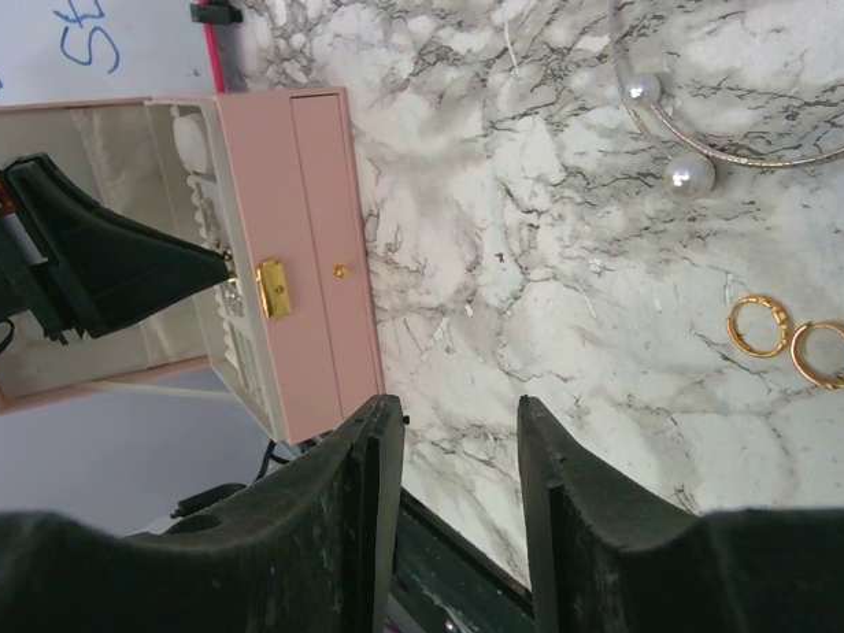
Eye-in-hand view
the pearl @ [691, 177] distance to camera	18.5 cm
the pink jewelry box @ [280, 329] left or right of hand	left
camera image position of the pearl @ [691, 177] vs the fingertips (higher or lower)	higher
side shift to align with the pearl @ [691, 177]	right 7.2 cm
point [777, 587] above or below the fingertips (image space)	below
